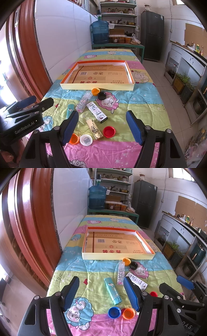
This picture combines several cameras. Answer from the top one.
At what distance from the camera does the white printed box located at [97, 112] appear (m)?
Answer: 0.218 m.
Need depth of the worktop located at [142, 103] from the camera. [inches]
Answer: 9.5 in.
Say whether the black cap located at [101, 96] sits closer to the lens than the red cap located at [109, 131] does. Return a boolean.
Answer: False
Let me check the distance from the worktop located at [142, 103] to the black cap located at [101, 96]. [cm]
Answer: 14.4 cm.
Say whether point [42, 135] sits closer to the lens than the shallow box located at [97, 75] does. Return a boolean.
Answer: True
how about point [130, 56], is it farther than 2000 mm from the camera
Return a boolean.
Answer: False
